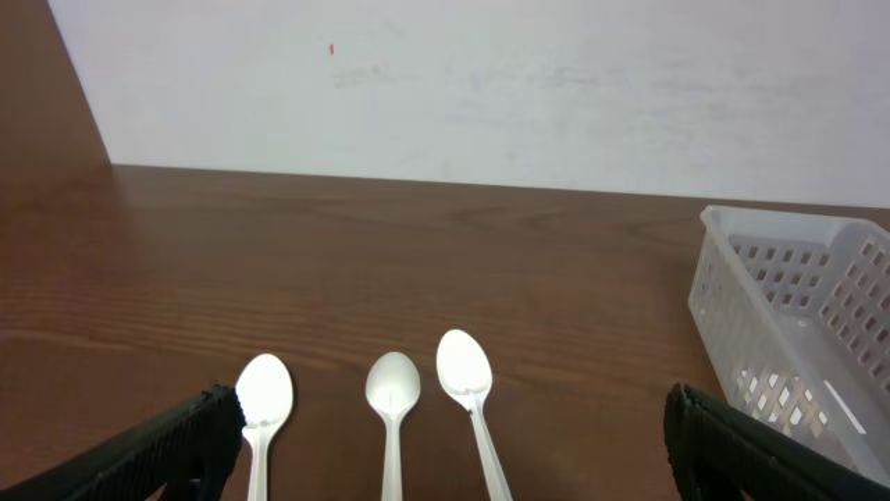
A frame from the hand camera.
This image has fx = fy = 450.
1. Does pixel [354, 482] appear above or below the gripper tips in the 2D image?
Pixel [354, 482] appears below the gripper tips in the 2D image.
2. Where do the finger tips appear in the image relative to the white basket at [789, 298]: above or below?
The finger tips appear below the white basket at [789, 298] in the image.
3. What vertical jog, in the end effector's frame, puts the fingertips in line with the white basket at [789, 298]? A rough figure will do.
Move the gripper 13 cm down.
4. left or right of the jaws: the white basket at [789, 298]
From what I can see, right.
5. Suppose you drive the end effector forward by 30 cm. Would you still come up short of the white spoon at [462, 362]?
No.
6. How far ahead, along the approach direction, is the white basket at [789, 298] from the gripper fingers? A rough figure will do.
Around 26 cm forward.
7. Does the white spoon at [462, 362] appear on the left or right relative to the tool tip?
Looks like right.
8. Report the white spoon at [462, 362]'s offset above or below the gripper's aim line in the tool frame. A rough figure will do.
Go 14 cm down.
